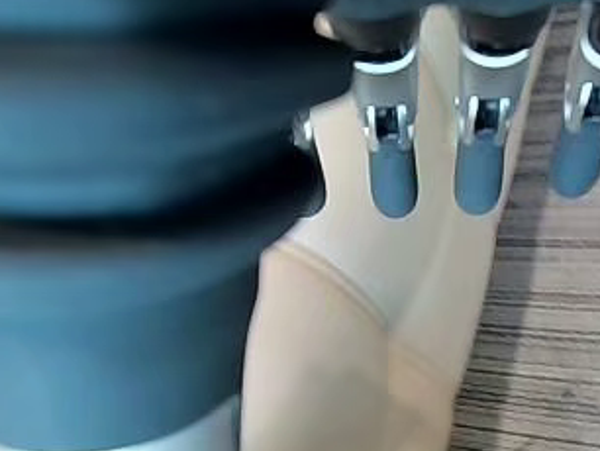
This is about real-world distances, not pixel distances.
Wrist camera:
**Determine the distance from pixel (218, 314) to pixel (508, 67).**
97 millimetres

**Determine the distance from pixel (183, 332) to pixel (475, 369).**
605 millimetres

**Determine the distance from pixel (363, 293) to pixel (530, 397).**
334 millimetres

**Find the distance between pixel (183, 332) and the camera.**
63 millimetres

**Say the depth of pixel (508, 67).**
135 millimetres

